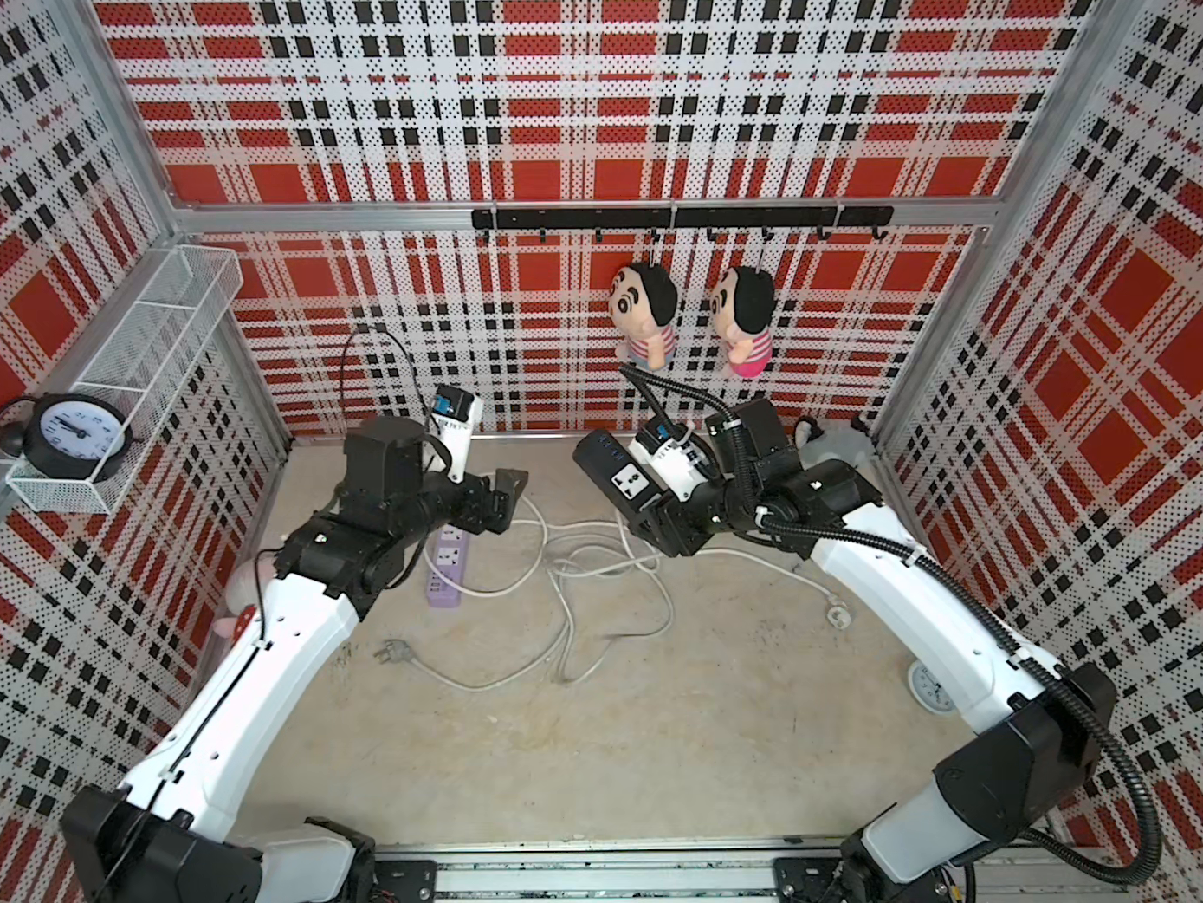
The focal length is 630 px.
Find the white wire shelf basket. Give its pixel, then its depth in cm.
(192, 292), 90.2 cm
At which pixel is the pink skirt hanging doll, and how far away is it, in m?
(743, 306), 0.942 m
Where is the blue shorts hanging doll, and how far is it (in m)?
(643, 300), 0.926 m
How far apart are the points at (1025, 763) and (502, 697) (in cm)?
63.6
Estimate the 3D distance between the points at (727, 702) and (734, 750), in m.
0.064
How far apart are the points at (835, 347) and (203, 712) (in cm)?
109.9
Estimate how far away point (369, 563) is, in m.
0.511
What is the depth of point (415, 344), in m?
1.126
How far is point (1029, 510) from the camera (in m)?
0.898
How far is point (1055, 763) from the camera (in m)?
0.424
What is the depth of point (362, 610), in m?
0.514
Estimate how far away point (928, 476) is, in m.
1.141
